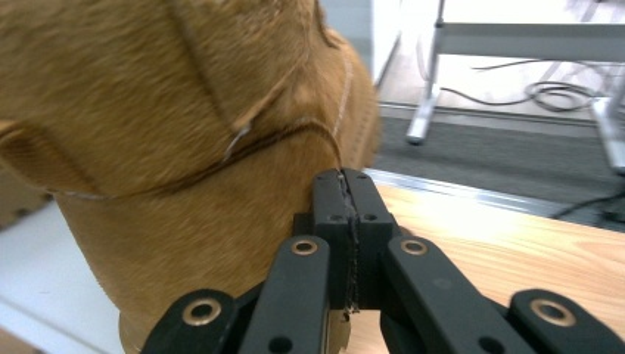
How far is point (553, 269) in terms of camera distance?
1.057 feet

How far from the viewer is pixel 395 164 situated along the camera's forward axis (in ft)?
4.464

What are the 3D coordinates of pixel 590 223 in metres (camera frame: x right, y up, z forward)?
(0.903, -0.153, 1.030)

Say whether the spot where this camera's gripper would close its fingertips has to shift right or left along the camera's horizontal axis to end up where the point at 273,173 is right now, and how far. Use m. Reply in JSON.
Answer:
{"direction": "left", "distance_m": 0.024}

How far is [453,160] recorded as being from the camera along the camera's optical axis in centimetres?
133.9

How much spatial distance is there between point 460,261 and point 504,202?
97.4 centimetres

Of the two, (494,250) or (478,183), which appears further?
(478,183)

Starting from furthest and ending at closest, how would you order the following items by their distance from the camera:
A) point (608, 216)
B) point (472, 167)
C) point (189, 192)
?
point (472, 167) > point (608, 216) > point (189, 192)

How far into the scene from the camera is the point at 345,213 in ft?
0.279

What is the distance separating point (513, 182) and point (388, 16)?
1071 mm

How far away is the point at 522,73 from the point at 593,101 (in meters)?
0.371

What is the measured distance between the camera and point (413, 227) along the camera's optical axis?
1.243 ft

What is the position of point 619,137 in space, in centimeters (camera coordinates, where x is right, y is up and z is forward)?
(123.4, 15.4, 127.6)

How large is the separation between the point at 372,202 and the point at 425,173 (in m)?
1.292

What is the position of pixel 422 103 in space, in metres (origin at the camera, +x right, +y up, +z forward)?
(0.552, 0.361, 1.598)

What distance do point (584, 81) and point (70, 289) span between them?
7.116 ft

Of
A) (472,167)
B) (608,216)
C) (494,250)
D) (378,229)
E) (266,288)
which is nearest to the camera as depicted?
(266,288)

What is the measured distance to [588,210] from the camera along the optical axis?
1066 millimetres

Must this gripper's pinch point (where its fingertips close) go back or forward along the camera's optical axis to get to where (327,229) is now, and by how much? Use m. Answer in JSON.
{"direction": "back", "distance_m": 0.033}

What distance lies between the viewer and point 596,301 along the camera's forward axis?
0.295 m

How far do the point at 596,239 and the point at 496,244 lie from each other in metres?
0.102

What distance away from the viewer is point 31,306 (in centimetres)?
36.7

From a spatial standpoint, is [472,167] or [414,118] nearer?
[472,167]

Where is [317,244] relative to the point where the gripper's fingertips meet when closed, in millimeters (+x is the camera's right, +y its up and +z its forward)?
(-8, -8, -42)

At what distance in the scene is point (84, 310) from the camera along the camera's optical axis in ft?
1.162

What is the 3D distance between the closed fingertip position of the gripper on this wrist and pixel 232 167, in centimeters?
4.2

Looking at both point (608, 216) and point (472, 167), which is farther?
point (472, 167)
